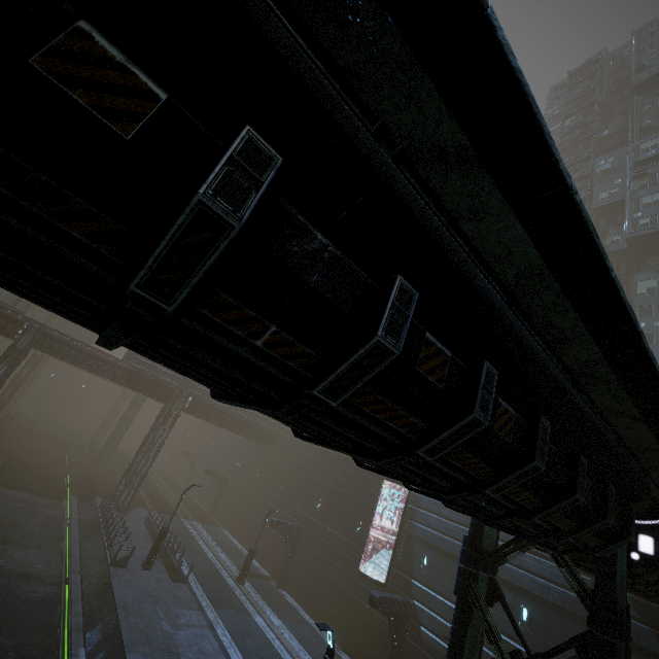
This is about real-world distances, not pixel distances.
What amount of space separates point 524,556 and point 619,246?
35.1 metres

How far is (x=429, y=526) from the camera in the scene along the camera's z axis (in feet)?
73.4

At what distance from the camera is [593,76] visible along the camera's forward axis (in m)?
52.5

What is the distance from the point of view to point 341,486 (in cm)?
2972

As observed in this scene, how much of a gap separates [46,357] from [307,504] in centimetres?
5162

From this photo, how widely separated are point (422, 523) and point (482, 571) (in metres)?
16.4

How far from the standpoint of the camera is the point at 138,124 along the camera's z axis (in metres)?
1.53

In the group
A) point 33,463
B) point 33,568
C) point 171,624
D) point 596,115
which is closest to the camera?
point 171,624

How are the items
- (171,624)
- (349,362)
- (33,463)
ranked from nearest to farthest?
(349,362) < (171,624) < (33,463)

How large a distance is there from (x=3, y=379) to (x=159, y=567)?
2038 cm

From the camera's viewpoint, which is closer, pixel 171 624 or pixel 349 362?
pixel 349 362

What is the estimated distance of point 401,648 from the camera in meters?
19.6

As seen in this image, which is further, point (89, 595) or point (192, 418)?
point (192, 418)

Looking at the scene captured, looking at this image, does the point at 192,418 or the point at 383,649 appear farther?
the point at 192,418

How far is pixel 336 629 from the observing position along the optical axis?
2348 cm

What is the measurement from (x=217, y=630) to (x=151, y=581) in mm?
5592

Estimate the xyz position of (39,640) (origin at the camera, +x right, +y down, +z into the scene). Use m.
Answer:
(-12.91, 13.87, 14.67)

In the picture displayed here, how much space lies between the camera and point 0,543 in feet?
67.4

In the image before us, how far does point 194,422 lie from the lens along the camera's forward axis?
65062mm

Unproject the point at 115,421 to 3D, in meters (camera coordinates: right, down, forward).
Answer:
(-51.15, 22.06, 78.88)

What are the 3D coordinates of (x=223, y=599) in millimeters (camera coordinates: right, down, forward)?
(-7202, 18444, 22484)

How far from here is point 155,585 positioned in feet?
68.1

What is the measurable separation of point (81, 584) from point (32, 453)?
1293 inches
